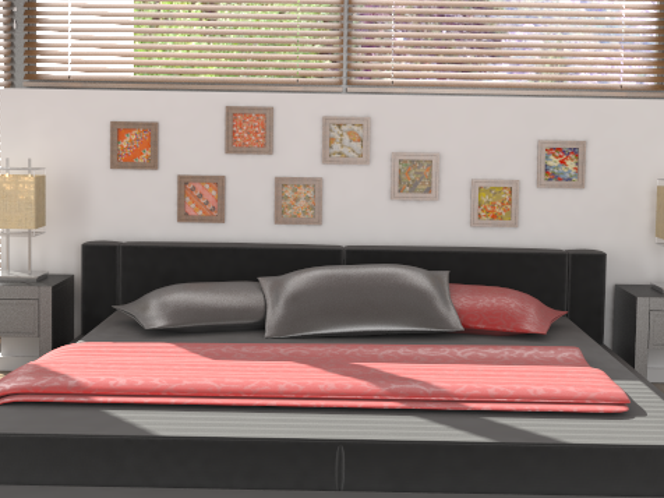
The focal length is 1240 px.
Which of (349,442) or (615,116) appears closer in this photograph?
(349,442)

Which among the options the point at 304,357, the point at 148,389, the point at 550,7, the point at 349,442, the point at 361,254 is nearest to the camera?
the point at 349,442

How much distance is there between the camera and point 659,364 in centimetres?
528

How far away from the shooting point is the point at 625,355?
16.4 ft

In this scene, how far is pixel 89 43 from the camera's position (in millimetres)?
5460

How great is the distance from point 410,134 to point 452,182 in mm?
267

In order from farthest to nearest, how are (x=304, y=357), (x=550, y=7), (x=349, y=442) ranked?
(x=550, y=7) > (x=304, y=357) > (x=349, y=442)

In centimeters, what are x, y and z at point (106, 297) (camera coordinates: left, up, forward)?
(92, -20, 509)

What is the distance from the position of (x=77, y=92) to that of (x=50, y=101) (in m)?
0.12

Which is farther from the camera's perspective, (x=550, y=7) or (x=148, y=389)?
(x=550, y=7)

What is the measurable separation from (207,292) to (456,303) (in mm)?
927

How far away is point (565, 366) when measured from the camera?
3.82 metres

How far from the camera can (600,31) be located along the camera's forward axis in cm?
542

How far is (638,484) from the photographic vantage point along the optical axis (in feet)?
9.78

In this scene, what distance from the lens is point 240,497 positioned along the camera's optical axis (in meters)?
2.92

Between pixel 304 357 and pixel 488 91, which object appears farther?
pixel 488 91

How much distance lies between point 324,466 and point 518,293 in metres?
1.87

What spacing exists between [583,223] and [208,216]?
5.21 ft

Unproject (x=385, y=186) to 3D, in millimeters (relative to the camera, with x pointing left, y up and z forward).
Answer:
(-227, 265, 5218)

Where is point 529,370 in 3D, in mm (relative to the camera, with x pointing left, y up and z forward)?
(-577, -354, 3619)

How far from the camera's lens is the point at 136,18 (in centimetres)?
550

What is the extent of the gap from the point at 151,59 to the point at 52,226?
88 cm

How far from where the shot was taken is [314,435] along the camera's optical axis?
3021mm
